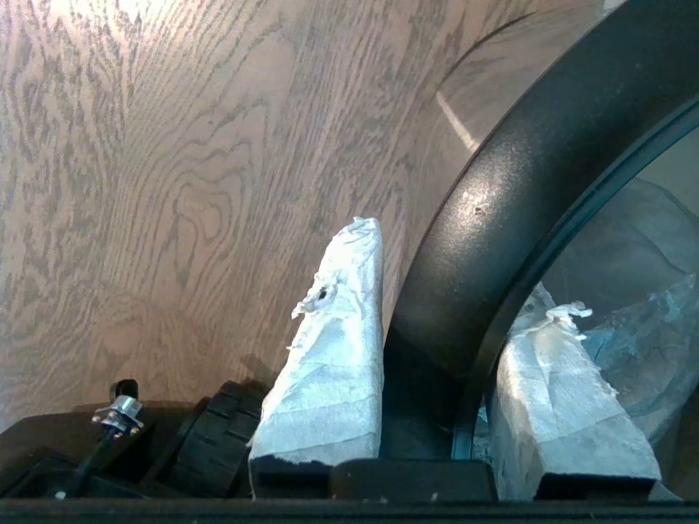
Compare the depth of the point at [299, 290] and the point at [52, 355]; which is closer to the camera? Answer in a sentence.

Comparing the point at [299, 290] and the point at [52, 355], the smaller distance from the camera belongs to the point at [299, 290].

Compare the depth of the point at [119, 319] and the point at [224, 431]; which is closer to the camera? Answer in a sentence.

Comparing the point at [119, 319] and the point at [224, 431], the smaller distance from the camera belongs to the point at [224, 431].

the point at [378, 56] further than 80cm from cam

no

Between the point at [224, 431] and the point at [119, 319], how far is it? Answer in a sentence.

The point at [119, 319] and the point at [224, 431] sit about 19.0cm from each other.

I want to know how far the point at [199, 249] is from the camera. Answer in a sentence.

The distance between the lens and the point at [199, 249] is 47.5cm.

distance from camera to the point at [346, 201]? Answer in a sentence.

The point at [346, 201] appears at a camera distance of 42.8cm.

